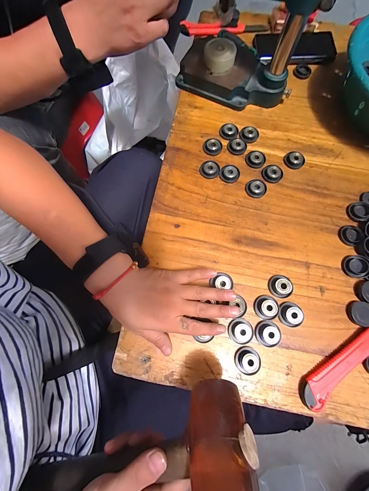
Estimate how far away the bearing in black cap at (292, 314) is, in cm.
28.7
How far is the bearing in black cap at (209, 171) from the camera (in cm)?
34.9
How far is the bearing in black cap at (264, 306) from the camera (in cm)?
28.8
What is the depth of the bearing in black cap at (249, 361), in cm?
27.3
